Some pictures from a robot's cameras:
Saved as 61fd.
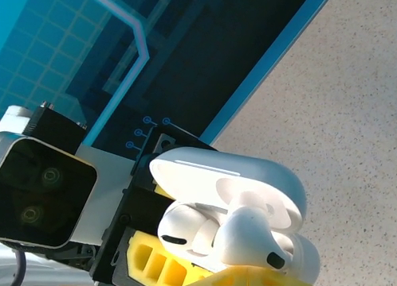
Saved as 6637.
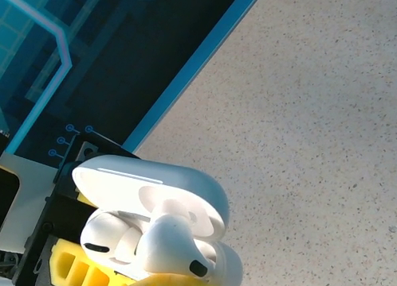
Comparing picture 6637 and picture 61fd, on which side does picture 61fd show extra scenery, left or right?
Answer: left
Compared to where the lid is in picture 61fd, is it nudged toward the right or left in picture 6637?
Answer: left
